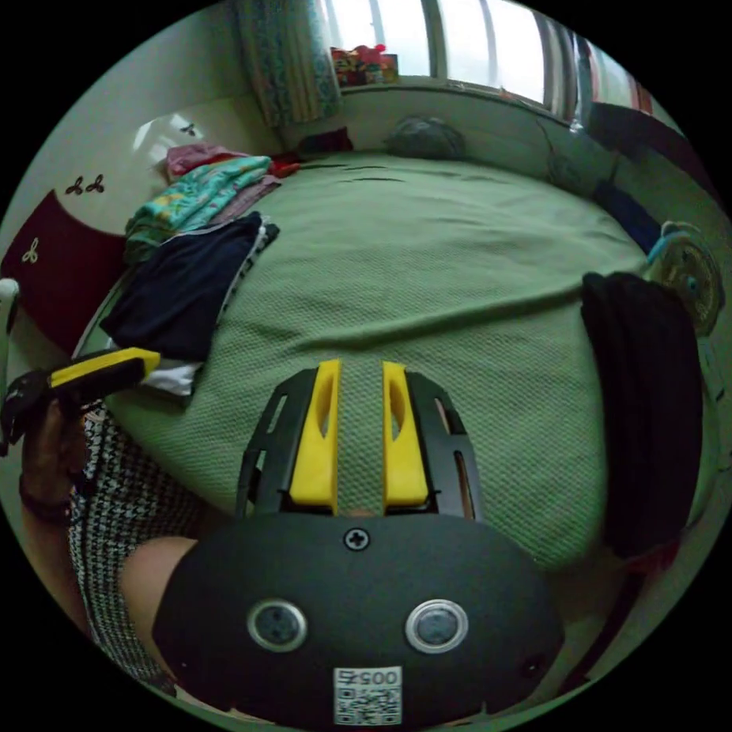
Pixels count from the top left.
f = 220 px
Tell me how far into the scene the point at (326, 333) sits, measured from the camera.
~273 millimeters
Which is closer to the camera if you compare the point at (276, 254) and the point at (345, 469)?
the point at (345, 469)
At what distance from the camera does the point at (352, 379) appear?
~243 millimeters
